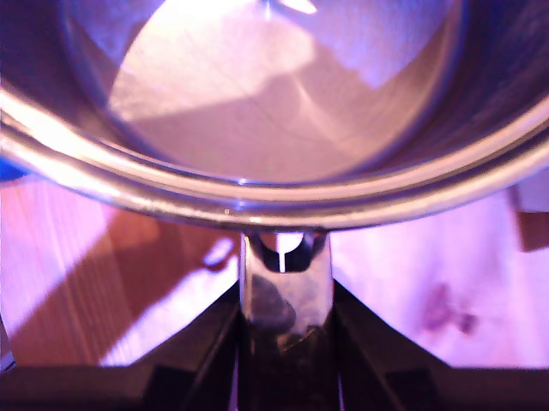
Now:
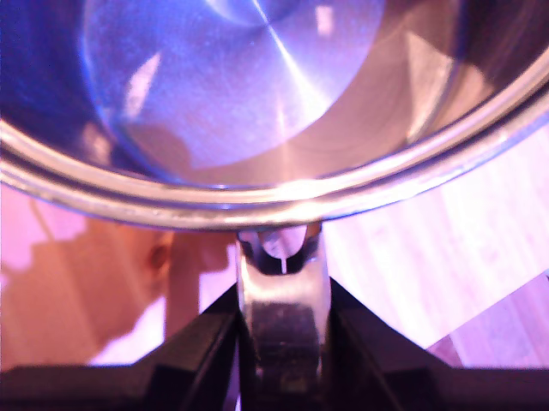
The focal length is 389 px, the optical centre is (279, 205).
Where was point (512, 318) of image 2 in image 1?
out of view
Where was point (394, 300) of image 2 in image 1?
out of view
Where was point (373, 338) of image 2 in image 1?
on the gripper
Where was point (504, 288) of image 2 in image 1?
out of view
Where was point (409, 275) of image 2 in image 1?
out of view
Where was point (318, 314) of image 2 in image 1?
moved
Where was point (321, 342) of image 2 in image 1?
moved
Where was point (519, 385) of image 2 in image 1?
on the gripper
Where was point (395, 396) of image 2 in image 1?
on the gripper
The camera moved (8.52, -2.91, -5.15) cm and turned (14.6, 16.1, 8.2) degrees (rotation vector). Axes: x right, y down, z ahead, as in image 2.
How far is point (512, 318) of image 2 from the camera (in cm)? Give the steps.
In image 1: out of view, so can't triangulate
Estimated depth ≈ 47.6 cm
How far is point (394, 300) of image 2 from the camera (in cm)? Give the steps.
In image 1: out of view, so can't triangulate
Estimated depth ≈ 27.2 cm
